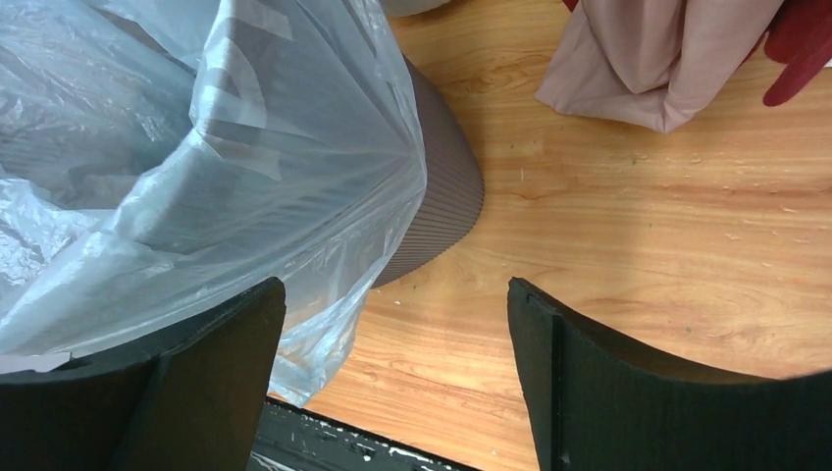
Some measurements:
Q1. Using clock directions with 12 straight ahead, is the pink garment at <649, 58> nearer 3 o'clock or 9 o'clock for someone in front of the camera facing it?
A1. 9 o'clock

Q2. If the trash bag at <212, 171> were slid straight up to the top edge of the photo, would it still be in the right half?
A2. no

